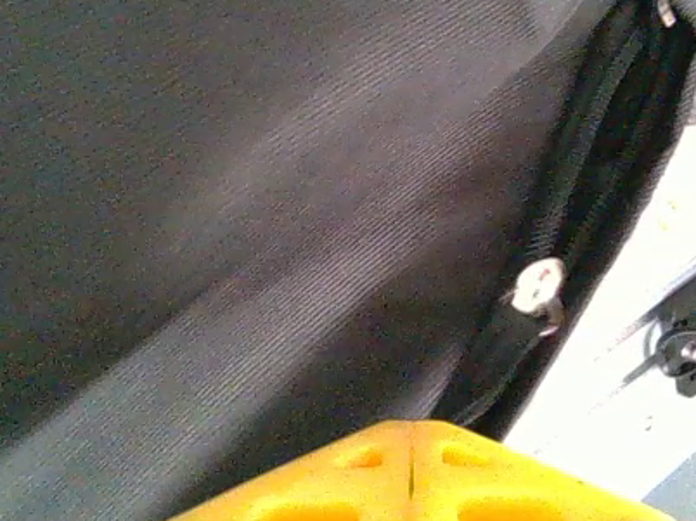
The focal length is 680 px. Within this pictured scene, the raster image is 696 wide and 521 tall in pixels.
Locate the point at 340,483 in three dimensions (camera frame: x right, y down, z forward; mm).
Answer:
(-1, 24, 77)

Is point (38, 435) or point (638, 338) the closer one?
point (38, 435)

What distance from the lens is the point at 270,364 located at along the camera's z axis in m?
0.13

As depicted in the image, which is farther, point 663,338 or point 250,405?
point 663,338

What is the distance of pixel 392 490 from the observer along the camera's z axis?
74 mm

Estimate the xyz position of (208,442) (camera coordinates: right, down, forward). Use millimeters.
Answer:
(-25, 32, 126)

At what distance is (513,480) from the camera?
7.4 cm

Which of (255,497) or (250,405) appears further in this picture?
(250,405)

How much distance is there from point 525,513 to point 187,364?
71 millimetres

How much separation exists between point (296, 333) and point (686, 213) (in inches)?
12.94

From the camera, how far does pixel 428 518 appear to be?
0.07m

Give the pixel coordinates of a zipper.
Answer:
(541, 291)

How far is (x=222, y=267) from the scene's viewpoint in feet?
0.42

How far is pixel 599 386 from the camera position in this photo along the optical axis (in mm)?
379

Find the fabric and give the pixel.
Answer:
(160, 135)

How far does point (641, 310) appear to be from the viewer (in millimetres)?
383

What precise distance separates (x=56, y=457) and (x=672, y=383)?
386 millimetres

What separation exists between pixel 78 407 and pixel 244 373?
0.03 meters

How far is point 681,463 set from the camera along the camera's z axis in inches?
17.29
